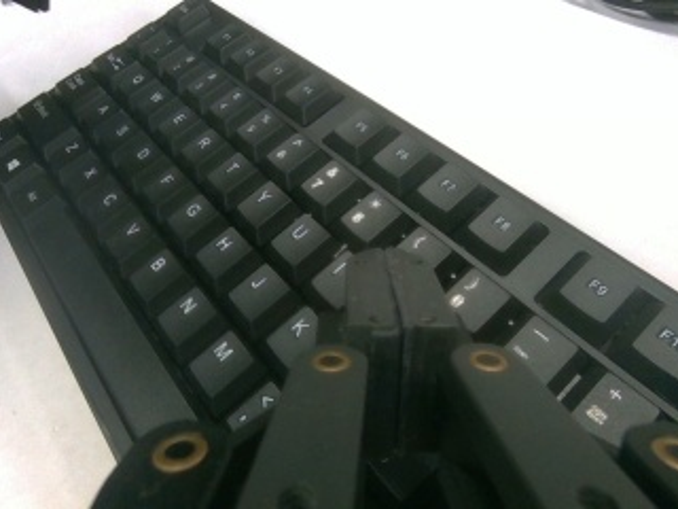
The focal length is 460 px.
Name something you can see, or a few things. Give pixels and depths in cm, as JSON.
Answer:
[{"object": "keys", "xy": [212, 200], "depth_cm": 15.6}]

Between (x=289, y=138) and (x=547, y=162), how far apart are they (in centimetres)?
9.0

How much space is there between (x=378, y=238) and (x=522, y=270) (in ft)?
0.13

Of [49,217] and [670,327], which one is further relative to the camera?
[49,217]

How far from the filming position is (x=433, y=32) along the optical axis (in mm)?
208

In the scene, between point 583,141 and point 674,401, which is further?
point 583,141

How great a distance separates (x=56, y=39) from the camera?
0.852 ft

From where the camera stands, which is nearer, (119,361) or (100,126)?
(119,361)

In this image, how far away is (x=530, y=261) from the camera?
0.12 metres

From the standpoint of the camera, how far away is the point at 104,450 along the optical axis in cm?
13.3

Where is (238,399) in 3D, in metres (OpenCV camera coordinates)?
(-0.025, 0.036, 0.114)

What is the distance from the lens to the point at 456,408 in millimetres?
66

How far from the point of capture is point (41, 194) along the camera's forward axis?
168 millimetres

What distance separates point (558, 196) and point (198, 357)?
0.404 feet

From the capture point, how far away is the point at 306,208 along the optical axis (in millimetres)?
144

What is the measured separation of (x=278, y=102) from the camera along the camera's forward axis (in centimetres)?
16.8

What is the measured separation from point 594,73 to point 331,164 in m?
0.12

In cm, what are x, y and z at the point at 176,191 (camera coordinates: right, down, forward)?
(-5.4, -2.1, 15.4)
